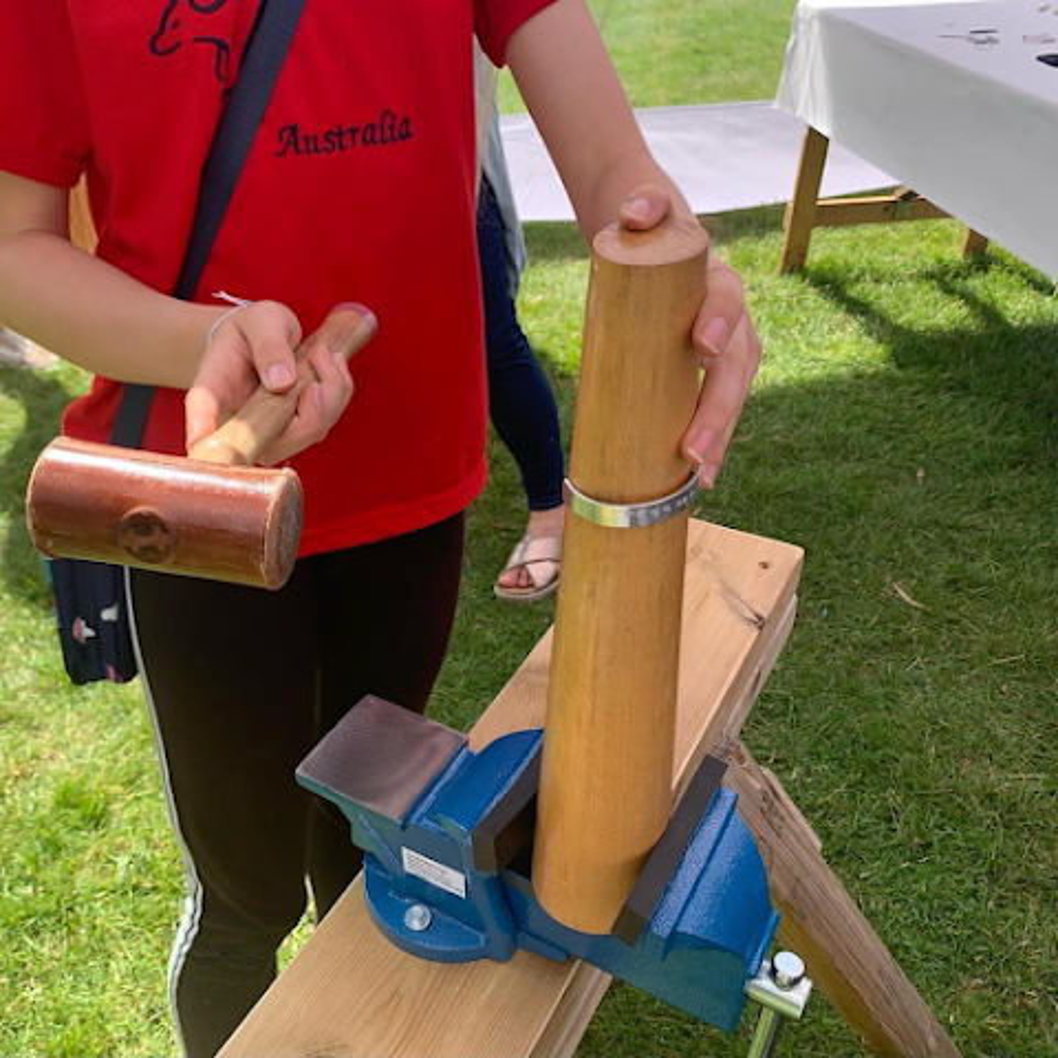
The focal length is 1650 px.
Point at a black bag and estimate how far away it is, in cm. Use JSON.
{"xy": [91, 620], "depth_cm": 112.3}
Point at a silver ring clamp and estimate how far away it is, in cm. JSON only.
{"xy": [631, 508], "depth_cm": 85.6}
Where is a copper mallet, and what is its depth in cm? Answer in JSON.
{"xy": [190, 488], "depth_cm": 86.3}
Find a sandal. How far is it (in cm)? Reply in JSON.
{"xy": [536, 567], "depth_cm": 191.6}
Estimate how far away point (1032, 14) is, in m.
2.14
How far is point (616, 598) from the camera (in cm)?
87.2
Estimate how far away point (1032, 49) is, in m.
2.01
